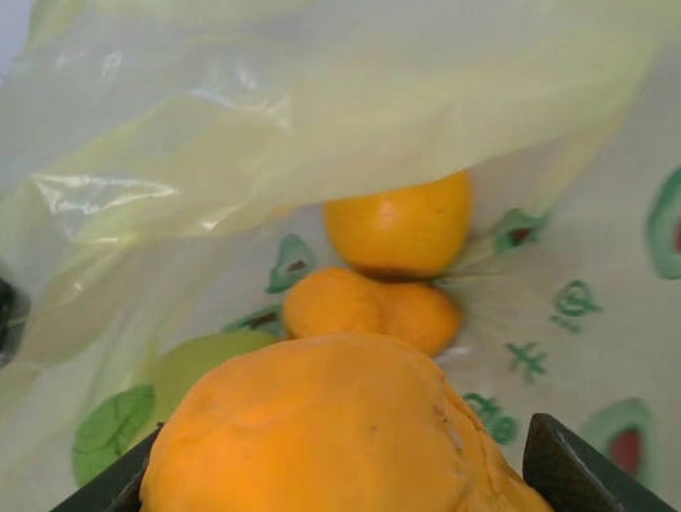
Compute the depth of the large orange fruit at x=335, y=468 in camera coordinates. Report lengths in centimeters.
5.5
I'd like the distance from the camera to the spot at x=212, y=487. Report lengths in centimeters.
5.6
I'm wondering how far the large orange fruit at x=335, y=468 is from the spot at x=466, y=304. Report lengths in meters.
0.223
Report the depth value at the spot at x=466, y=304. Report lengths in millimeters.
268
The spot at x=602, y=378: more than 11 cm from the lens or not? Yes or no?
Yes
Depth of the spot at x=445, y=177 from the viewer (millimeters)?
244
